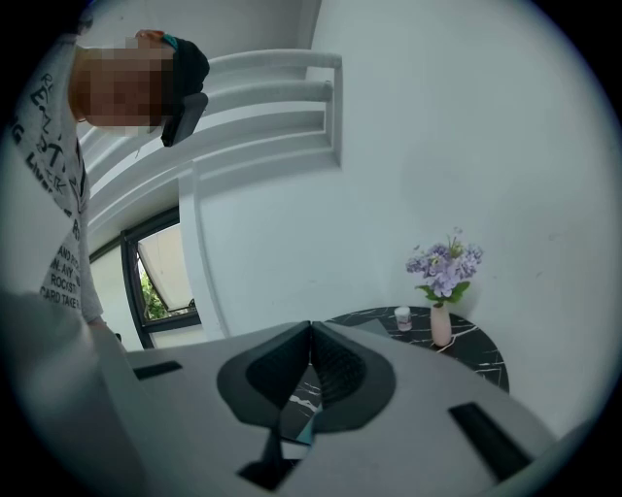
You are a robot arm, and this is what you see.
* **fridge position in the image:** Not in the image
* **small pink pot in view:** Yep
